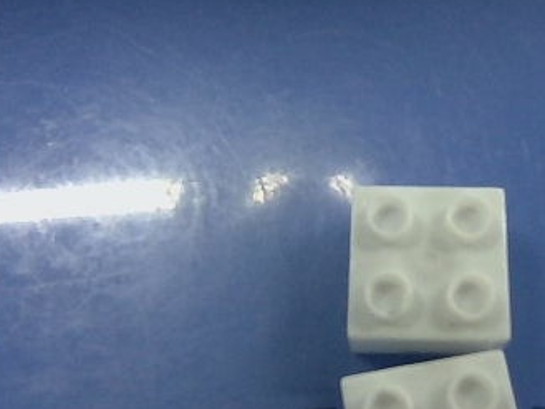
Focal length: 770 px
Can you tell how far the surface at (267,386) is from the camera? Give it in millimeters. 167 mm
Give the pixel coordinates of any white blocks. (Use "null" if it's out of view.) (431,298)
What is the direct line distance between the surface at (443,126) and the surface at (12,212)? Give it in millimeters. 104 mm
